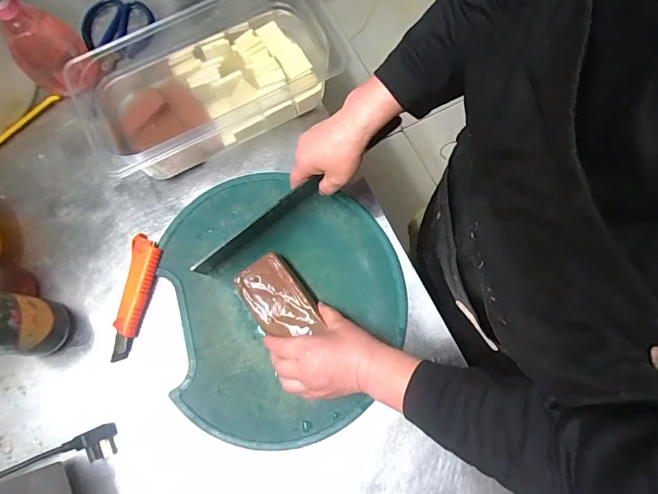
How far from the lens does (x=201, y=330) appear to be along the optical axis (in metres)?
0.523

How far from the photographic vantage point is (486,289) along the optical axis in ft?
0.984

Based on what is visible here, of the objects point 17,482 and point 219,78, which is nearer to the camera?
point 17,482

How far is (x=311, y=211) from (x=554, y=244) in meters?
0.361

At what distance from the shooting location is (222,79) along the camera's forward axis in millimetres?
566

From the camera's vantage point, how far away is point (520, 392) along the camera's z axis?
1.138 ft

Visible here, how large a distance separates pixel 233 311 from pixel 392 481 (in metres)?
0.271

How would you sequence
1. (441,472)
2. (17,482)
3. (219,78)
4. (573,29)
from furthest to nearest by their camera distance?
1. (219,78)
2. (441,472)
3. (17,482)
4. (573,29)

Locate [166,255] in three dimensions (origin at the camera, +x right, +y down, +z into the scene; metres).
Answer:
(-0.210, 0.011, 0.551)

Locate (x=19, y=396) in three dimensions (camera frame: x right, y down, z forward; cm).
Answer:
(-37.8, 18.3, 51.8)

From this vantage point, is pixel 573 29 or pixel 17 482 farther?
pixel 17 482

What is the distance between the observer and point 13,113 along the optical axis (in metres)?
0.602

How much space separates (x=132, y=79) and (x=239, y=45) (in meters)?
0.149

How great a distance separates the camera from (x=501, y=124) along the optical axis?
0.892ft

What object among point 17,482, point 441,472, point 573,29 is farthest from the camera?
point 441,472

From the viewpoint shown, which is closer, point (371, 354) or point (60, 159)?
point (371, 354)

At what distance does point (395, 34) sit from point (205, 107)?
3.880 ft

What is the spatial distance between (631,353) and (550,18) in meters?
0.178

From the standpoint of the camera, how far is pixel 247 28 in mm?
582

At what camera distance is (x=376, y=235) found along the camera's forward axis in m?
0.550

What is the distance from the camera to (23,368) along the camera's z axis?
0.525 m

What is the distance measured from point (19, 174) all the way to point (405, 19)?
1395mm

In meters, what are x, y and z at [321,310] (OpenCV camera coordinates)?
(-0.009, 0.075, 0.499)
